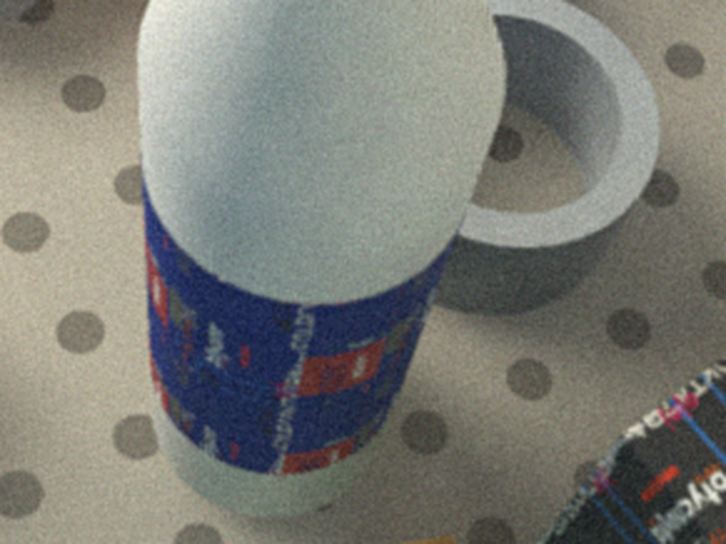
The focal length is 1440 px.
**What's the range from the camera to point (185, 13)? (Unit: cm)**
27.5

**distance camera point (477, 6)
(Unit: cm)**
28.0

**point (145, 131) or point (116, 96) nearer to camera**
point (145, 131)

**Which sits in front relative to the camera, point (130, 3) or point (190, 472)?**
point (190, 472)

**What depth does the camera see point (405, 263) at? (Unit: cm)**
31.0

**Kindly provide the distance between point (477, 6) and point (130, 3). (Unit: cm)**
27.6

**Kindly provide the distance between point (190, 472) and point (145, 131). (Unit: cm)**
16.1

